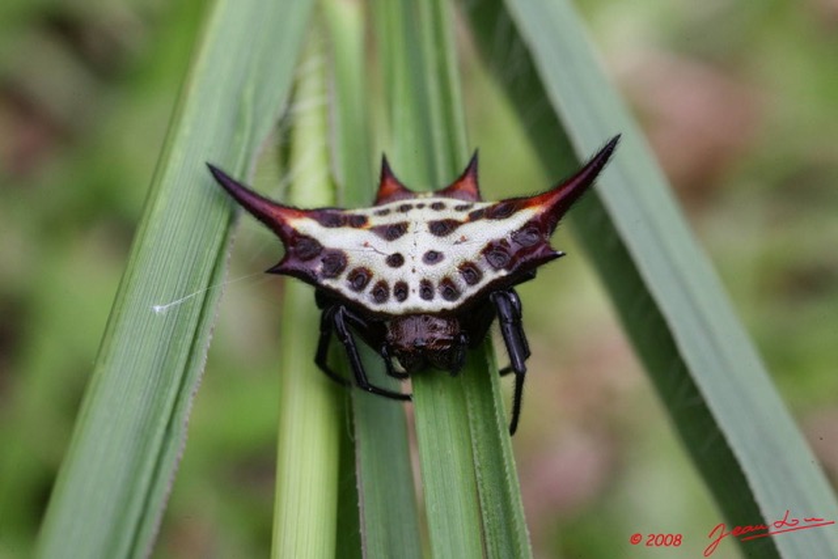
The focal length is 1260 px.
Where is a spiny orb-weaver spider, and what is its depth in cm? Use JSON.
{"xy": [420, 270], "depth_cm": 4.3}
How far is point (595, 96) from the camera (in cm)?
4.8
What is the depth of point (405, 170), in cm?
4.5
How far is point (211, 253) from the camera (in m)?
0.041
